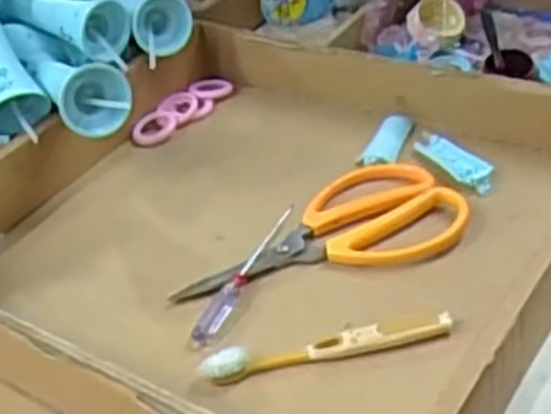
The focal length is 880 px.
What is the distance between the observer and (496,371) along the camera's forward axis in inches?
16.36

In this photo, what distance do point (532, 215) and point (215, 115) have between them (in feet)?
0.885

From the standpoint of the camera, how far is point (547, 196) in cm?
58.7

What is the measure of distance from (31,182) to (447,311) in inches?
12.45

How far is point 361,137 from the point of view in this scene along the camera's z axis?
2.216 ft

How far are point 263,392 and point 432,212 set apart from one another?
0.173 metres

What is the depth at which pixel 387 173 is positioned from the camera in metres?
0.612

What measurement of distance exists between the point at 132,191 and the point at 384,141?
18.7cm

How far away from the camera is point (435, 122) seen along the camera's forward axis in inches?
26.61

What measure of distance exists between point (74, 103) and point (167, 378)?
0.208 meters

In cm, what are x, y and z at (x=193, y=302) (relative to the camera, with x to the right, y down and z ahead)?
(-4.9, 5.7, 53.4)

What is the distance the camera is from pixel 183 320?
527 millimetres

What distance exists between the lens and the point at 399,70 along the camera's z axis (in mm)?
661

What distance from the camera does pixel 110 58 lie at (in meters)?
0.676

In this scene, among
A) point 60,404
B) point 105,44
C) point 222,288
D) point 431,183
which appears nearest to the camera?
point 60,404

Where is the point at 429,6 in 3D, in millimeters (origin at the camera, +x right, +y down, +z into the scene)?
(133, -172, 759)

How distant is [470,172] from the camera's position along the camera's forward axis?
59.9cm

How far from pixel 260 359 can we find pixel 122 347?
86 mm

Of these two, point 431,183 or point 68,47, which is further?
point 68,47

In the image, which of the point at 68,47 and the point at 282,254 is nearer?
the point at 282,254

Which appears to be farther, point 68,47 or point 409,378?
point 68,47

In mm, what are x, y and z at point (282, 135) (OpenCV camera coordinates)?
(5, -55, 683)

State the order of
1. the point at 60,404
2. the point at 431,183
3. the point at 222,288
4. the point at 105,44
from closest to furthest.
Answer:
the point at 60,404 < the point at 222,288 < the point at 431,183 < the point at 105,44
